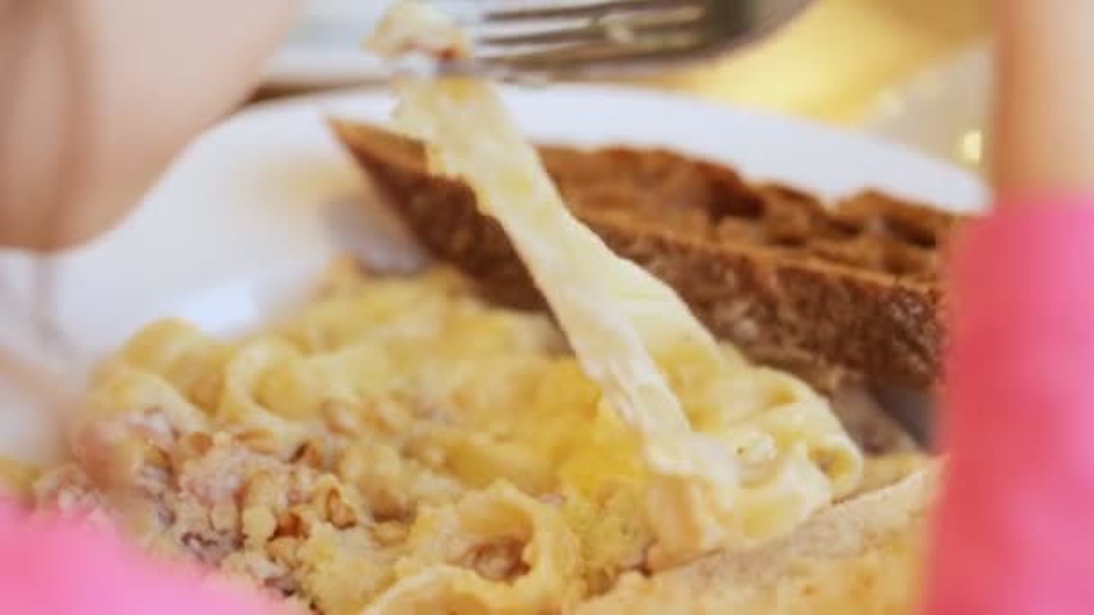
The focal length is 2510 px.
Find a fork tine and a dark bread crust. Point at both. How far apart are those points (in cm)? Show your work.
Fork tine: at (601, 53), depth ≈ 45.6 cm
Dark bread crust: at (715, 250), depth ≈ 46.8 cm
Gap in the image plane ≈ 4.2 cm
Depth gap = 46.8 − 45.6 = 1.2 cm
Total distance = √(gap in the image plane² + depth gap²) = √(4.2² + 1.2²) = 4.4 cm
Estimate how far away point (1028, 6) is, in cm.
31.1
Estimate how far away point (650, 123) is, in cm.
56.3
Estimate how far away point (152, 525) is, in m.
0.396
